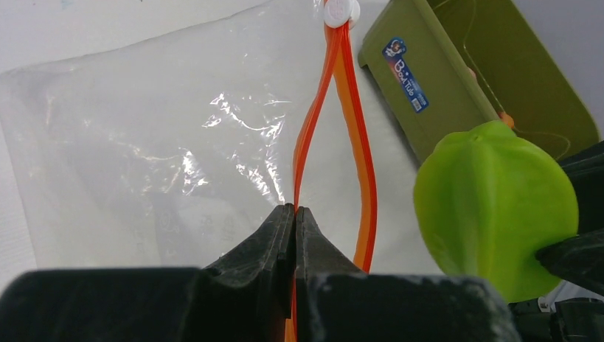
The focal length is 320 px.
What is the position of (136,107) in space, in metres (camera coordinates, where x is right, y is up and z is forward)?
(-0.194, 0.074, 0.375)

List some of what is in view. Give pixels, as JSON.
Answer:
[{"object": "clear zip-top bag", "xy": [158, 143]}]

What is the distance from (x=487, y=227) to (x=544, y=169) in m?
0.030

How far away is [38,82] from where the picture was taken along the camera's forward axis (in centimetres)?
34.5

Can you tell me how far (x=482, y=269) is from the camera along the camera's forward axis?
4.86 inches

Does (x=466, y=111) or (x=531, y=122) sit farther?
(x=531, y=122)

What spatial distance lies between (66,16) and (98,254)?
0.955ft

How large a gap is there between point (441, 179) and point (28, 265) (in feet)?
1.123

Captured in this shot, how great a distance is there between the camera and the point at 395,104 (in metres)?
0.537

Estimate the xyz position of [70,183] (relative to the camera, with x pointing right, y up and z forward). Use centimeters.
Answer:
(-23.1, -1.3, 31.9)

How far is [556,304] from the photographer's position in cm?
42.7

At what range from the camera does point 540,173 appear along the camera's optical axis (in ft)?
0.384

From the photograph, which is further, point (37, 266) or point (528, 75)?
point (528, 75)

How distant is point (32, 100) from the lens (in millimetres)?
335

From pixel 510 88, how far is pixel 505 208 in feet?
2.001

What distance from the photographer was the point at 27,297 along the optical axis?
0.032 metres

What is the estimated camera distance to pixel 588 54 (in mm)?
563

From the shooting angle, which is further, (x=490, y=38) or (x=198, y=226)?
(x=490, y=38)
